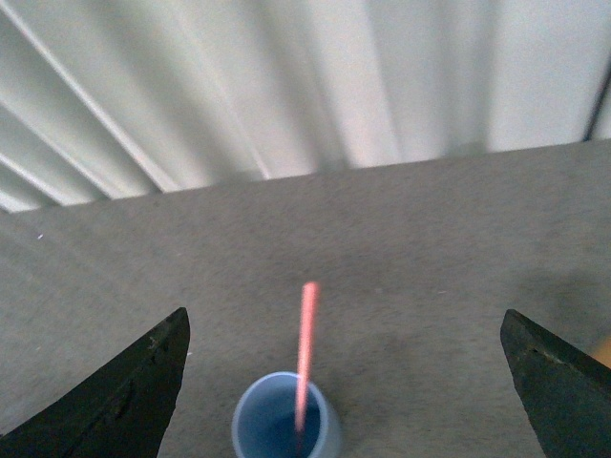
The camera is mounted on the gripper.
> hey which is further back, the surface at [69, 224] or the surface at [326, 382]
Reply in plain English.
Probably the surface at [69, 224].
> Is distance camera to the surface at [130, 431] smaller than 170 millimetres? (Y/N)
Y
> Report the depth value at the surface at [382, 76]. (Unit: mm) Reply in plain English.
Somewhere near 441 millimetres.
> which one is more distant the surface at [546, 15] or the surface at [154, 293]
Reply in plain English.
The surface at [154, 293] is more distant.
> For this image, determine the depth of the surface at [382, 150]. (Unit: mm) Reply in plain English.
546 millimetres from the camera.
